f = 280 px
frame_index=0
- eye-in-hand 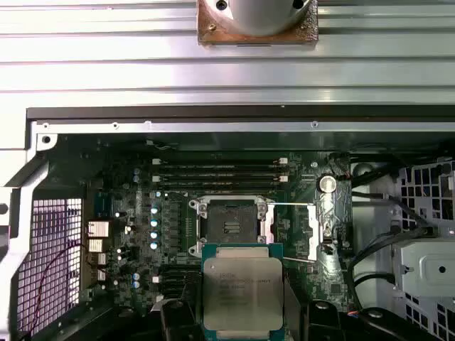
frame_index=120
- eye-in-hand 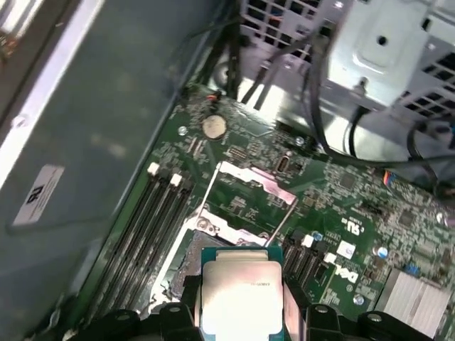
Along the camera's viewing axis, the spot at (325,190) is 24.0 centimetres out.
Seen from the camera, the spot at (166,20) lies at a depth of 17.0 centimetres.
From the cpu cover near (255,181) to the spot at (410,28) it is 14.6 centimetres.
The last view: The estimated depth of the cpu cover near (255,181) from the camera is 24.1 centimetres.
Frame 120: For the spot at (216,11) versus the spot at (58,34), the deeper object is the spot at (216,11).
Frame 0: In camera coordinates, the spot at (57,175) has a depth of 23.1 centimetres.
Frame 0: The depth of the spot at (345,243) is 33.2 centimetres.
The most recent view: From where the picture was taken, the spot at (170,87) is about 22.5 centimetres away.
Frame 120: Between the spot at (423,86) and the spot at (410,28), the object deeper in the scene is the spot at (423,86).
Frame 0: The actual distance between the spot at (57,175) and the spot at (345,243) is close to 30.9 centimetres.
